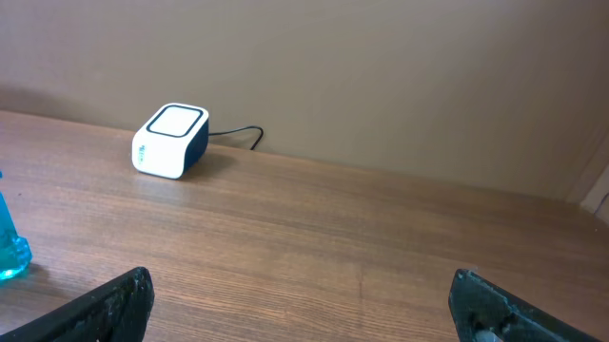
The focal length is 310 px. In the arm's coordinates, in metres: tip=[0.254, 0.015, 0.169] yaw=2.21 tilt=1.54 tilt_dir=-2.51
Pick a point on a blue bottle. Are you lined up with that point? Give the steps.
Blue bottle: at (15, 253)
Spot straight below the gripper: below the picture
Gap right in the picture ~ -0.246 m
Gap up in the picture ~ 0.149 m
Picture right, in the arm's axes = (cos(yaw), sin(yaw)) = (cos(2.21), sin(2.21)) = (-0.597, 0.803)
Picture up, in the arm's axes = (-sin(yaw), cos(yaw)) = (-0.803, -0.597)
Move = gap right * picture right + gap up * picture up = -0.246 * (-0.597, 0.803) + 0.149 * (-0.803, -0.597) = (0.027, -0.286) m
Target = tip + move = (0.254, 0.015) + (0.027, -0.286) = (0.281, -0.271) m
Length of the move = sqrt(0.027**2 + (-0.286)**2) = 0.287 m
Lined up (within 0.02 m)? 0.287 >= 0.02, so no
